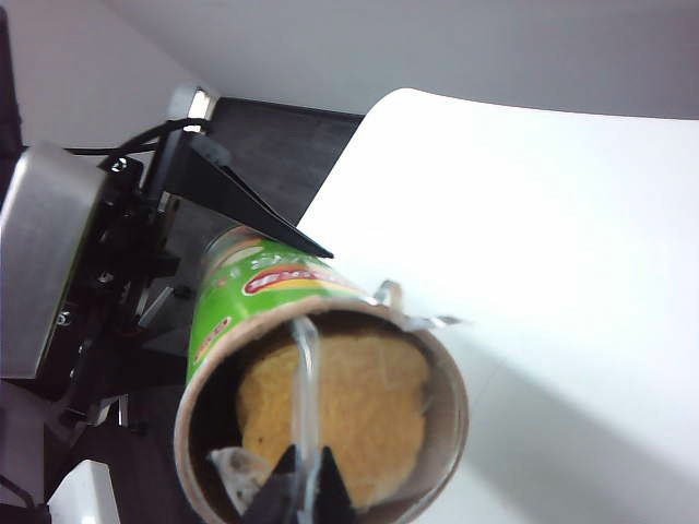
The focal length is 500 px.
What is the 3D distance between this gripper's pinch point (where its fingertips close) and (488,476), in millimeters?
245

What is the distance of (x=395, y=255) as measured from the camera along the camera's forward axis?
458 millimetres

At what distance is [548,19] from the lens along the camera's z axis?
819 mm

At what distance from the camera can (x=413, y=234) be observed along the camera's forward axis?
455mm

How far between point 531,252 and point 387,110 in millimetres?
304

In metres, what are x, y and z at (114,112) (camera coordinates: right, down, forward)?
(-1.203, -0.735, 2.486)

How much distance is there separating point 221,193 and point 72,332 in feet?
0.319

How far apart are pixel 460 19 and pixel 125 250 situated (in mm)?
886

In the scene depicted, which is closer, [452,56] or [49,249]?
[49,249]

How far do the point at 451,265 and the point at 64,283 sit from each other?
29.4 cm

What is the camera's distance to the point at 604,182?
34.7 centimetres

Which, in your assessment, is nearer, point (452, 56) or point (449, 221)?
point (449, 221)

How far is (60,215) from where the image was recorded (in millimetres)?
166

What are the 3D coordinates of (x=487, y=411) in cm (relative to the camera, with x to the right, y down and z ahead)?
(8.6, 9.8, 32.5)

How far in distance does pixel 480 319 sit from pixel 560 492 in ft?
0.408

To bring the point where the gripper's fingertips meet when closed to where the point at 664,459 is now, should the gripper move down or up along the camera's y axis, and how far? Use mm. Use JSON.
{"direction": "down", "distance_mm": 62}

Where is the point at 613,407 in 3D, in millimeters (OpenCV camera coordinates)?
(142, 81, 276)

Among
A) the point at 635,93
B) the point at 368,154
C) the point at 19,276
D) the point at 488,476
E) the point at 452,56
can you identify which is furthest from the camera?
the point at 452,56

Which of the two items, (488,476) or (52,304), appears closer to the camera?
(52,304)

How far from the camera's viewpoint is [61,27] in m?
2.222

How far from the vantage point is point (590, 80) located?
90.2 centimetres

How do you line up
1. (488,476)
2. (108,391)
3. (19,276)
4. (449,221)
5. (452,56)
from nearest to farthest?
(19,276) < (108,391) < (488,476) < (449,221) < (452,56)

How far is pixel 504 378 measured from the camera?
328mm

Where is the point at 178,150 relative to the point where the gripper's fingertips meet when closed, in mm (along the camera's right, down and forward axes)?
(-75, -89, 139)

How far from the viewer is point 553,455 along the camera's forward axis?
284mm

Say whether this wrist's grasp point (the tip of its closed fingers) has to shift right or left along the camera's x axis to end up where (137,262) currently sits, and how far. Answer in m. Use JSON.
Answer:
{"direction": "left", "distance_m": 0.101}

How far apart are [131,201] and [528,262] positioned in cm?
26.2
